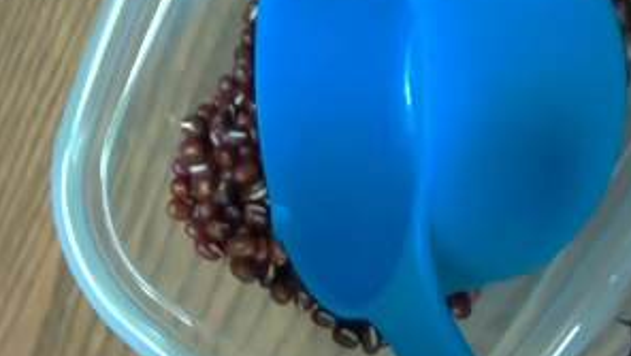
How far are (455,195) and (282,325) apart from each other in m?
0.127

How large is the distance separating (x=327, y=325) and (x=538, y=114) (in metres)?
0.088

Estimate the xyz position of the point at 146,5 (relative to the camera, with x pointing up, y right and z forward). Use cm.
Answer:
(3.8, -3.8, 14.9)

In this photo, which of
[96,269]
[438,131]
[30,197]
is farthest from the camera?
[30,197]

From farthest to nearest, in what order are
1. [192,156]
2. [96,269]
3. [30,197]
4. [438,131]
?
1. [30,197]
2. [192,156]
3. [96,269]
4. [438,131]

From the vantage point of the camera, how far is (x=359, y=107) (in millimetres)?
159

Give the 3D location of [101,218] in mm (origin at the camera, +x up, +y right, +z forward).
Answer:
(-9, -50, 161)

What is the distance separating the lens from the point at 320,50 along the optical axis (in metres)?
0.157

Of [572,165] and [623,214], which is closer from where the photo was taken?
[572,165]

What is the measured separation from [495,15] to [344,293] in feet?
0.209

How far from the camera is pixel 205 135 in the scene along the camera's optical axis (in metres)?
0.185

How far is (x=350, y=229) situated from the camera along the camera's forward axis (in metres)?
0.153

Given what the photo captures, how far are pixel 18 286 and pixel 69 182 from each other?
12.2cm

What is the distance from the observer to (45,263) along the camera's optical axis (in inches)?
9.92

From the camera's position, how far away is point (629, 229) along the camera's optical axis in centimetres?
18.6

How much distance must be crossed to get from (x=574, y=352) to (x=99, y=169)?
0.454 feet

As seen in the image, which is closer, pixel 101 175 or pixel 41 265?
pixel 101 175

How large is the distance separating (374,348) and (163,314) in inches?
2.09

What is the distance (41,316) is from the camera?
0.256 meters

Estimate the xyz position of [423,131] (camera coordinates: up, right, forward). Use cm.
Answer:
(0.8, 1.7, 10.9)

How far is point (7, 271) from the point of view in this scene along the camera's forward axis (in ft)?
0.845

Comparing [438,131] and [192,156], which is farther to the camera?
[192,156]

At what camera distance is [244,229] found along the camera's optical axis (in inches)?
7.22
